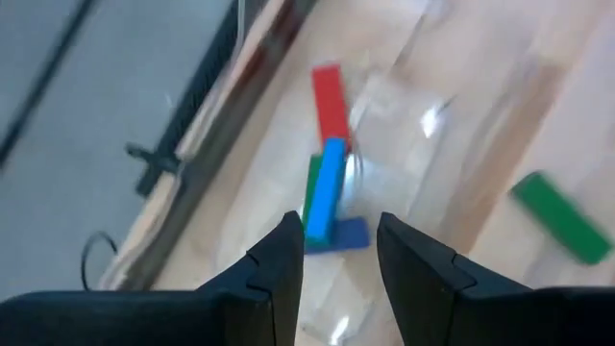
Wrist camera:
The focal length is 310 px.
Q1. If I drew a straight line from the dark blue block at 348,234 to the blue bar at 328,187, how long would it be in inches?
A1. 2.2

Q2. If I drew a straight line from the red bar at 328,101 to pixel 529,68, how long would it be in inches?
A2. 6.6

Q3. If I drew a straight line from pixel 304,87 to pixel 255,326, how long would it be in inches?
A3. 10.1

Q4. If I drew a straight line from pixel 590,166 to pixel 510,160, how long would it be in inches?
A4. 2.3

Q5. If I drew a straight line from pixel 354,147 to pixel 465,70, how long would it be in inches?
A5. 4.5

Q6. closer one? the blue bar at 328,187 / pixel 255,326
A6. pixel 255,326

